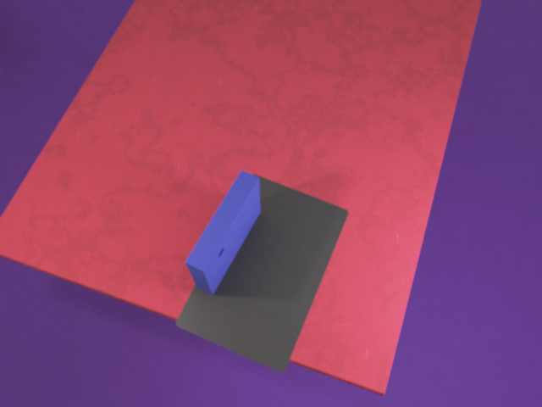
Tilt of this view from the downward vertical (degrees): 25
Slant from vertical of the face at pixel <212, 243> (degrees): 90
